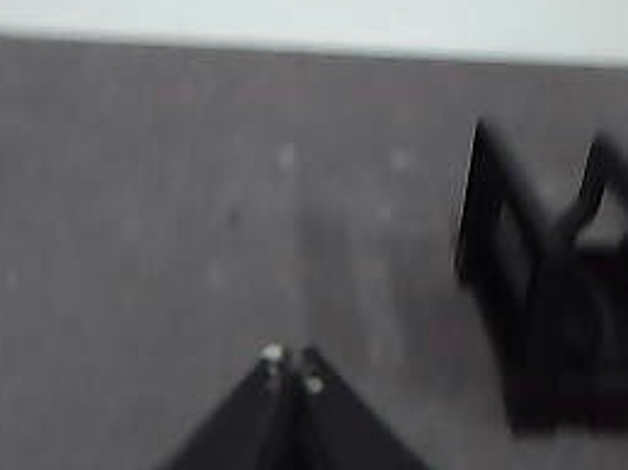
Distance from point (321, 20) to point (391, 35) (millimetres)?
The distance is about 53 millimetres.

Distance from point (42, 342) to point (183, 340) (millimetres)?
The distance is about 56 millimetres.

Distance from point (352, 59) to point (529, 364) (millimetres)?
The distance is about 418 millimetres.

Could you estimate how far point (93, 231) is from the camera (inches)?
20.7 inches or so.

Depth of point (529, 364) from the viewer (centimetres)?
Around 40.6 centimetres.

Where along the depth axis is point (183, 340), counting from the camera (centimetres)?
It's about 45.3 centimetres away.

